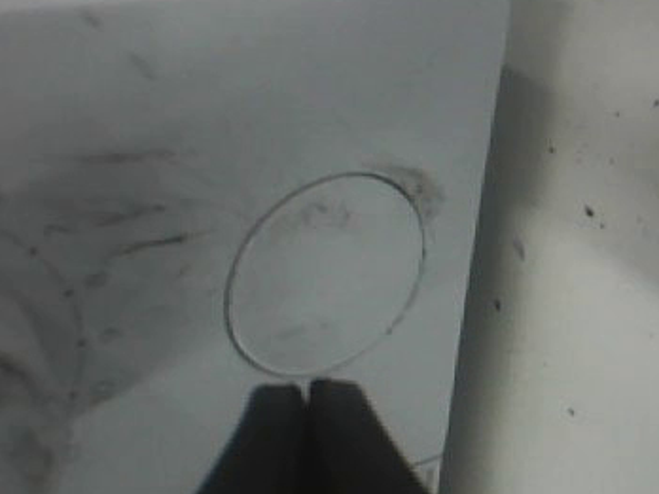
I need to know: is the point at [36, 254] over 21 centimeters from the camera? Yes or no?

No

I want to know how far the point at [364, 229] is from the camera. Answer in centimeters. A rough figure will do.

Approx. 15 centimeters

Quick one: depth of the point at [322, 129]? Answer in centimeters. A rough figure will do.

Approx. 13 centimeters

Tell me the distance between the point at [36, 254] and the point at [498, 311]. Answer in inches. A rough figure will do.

Approx. 4 inches

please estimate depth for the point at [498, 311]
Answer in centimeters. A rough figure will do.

Approx. 19 centimeters

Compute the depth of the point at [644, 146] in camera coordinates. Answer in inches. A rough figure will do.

Approx. 6 inches

